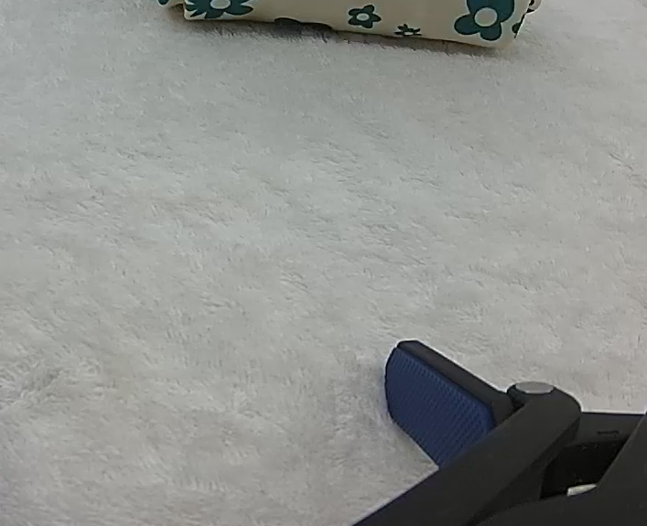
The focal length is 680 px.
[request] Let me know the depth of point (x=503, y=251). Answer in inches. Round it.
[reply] That's 8 in.
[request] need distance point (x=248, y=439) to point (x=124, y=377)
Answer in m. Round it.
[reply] 0.03 m
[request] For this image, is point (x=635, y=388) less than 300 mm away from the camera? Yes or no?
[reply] Yes
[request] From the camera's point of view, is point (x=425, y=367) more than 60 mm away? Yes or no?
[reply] Yes
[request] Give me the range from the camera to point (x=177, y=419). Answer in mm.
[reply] About 144 mm.
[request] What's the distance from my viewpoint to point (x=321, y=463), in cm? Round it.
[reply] The depth is 14 cm.
